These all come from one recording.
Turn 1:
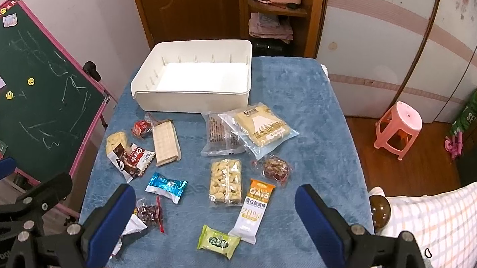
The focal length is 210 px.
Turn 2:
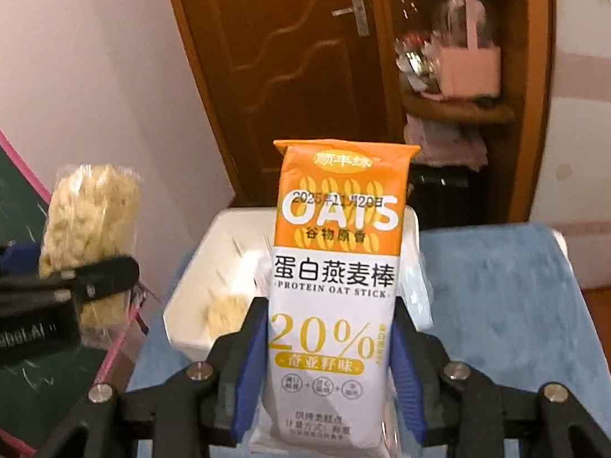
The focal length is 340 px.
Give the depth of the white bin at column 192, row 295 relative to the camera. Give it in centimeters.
45 cm
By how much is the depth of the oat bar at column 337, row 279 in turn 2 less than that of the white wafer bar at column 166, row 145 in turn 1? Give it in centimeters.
37 cm
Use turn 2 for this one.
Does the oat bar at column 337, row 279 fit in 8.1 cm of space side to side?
Yes
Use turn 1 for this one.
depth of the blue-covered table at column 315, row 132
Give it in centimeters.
46 cm
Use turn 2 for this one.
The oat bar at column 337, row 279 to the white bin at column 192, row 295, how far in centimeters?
41 cm
